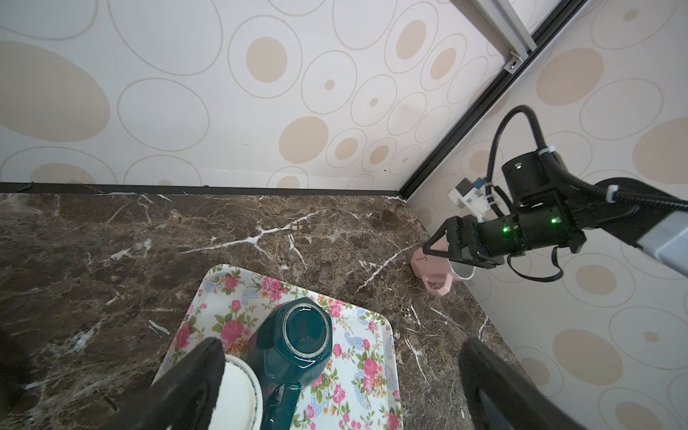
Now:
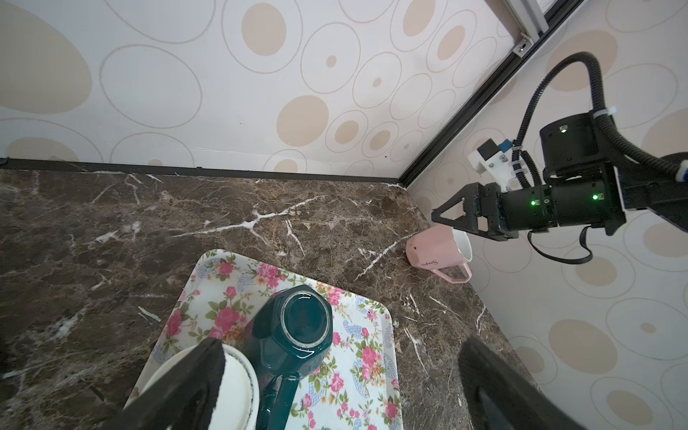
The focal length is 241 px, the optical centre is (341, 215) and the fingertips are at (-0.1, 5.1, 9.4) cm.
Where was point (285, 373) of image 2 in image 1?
[287, 383]
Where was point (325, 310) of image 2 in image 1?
[325, 321]
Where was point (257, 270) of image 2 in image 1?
[261, 283]
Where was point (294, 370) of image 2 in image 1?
[295, 380]
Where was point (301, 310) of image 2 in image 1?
[302, 321]
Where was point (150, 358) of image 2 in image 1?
[160, 369]
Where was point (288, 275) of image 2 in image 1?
[290, 288]
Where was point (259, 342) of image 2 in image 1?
[262, 352]
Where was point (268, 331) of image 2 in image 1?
[271, 342]
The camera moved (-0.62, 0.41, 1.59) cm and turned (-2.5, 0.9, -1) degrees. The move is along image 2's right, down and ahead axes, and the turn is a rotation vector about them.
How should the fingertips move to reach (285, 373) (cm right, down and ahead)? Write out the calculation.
Same point in image 1: (287, 383)
Lens distortion: small
Without the rotation = (287, 383) rotated by (2.5, -0.9, 1) degrees = (282, 367)
Shift in y = 367 - 373 = -6 px, too small to triangulate
Estimated depth ~ 20.5 cm
Right of the camera ~ -4.7 cm
Down from the camera ~ 12.6 cm
From the fingertips = (right, down, depth) - fingertips = (-4.7, 12.6, 20.5) - (-0.1, 5.1, 9.4) = (-4.6, 7.5, 11.1) cm
Would closing now pinch that exact spot? no
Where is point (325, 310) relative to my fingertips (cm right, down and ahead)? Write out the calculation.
Same point in image 1: (325, 321)
Lens distortion: small
Without the rotation = (325, 321) rotated by (2.5, -0.9, 1) degrees = (320, 308)
Shift in x = 320 - 325 = -5 px, too small to triangulate
Estimated depth ~ 22.9 cm
Right of the camera ~ -1.5 cm
Down from the camera ~ 8.4 cm
From the fingertips = (right, down, depth) - fingertips = (-1.5, 8.4, 22.9) - (-0.1, 5.1, 9.4) = (-1.4, 3.3, 13.5) cm
Would closing now pinch that exact spot? no
